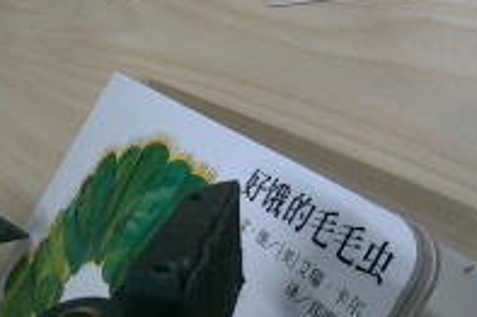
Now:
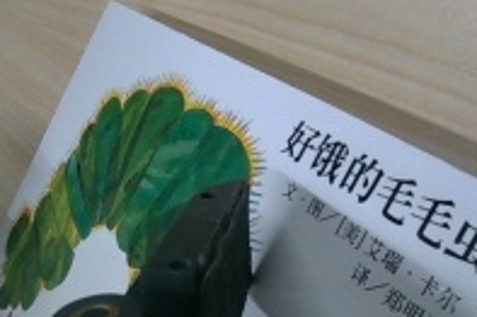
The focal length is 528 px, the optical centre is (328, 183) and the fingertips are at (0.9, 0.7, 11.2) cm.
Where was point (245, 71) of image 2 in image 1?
[218, 129]
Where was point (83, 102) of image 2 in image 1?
[85, 157]
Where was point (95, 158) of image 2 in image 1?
[91, 204]
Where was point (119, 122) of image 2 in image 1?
[114, 173]
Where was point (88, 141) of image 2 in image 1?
[86, 190]
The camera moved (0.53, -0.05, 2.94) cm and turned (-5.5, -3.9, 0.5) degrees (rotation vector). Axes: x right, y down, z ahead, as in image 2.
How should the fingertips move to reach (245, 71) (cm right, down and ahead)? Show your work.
In image 1: (218, 129)
Lens distortion: small
Corrected for the turn = (218, 129) rotated by (5.5, 3.9, -0.5) degrees = (253, 79)
Shift in x = 253 - 245 = 8 px, too small to triangulate
Depth by eye: about 13.0 cm
Right of the camera = (x - centre x) * depth / focal length = (245 - 328) * 13.0 / 528 = -2.0 cm
Down from the camera = (y - centre y) * depth / focal length = (71 - 183) * 13.0 / 528 = -2.8 cm
From the fingertips = (right, down, depth) - fingertips = (-2.0, -2.8, 13.0) - (0.9, 0.7, 11.2) = (-2.9, -3.5, 1.8) cm
Between the fingers? no
